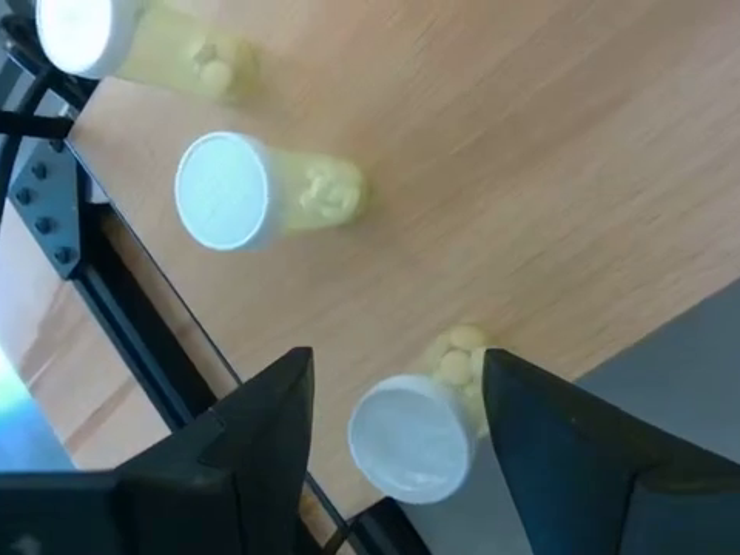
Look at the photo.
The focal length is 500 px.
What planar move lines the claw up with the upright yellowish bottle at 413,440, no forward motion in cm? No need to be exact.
Roughly 0cm to the right and 1cm down.
